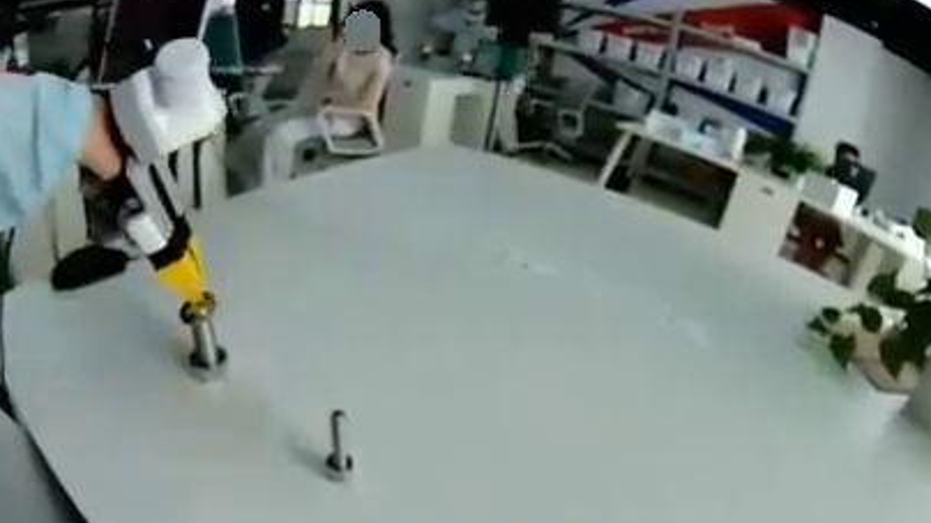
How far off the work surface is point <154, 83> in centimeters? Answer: It's 25.1 cm up.
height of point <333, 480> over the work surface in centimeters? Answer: It's 0.0 cm up.
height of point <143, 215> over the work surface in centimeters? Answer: Its height is 15.8 cm.
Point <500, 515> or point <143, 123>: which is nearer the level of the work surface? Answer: It's point <500, 515>.
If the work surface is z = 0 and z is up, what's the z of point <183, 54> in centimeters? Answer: Its height is 26.9 cm.
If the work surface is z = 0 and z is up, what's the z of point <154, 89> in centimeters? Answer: It's 24.7 cm up.
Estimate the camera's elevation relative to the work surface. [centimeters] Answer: The camera is at 27.8 cm.
